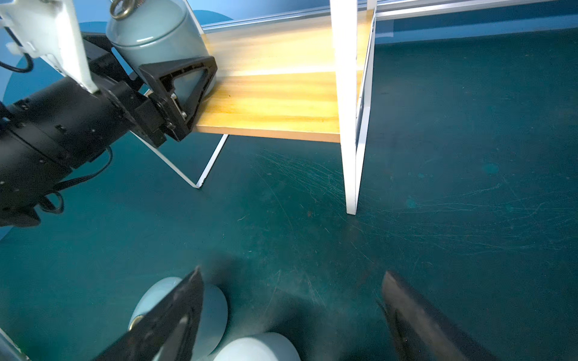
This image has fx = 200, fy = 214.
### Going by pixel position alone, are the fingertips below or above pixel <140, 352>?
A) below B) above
B)

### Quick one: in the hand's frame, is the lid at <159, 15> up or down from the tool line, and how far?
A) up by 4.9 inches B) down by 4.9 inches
A)

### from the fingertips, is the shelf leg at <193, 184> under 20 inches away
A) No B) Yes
B)

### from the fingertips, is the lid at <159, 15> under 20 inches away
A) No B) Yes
B)

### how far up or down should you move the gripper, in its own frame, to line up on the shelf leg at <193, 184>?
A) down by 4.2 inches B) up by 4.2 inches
A)

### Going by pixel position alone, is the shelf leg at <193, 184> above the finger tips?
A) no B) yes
B)

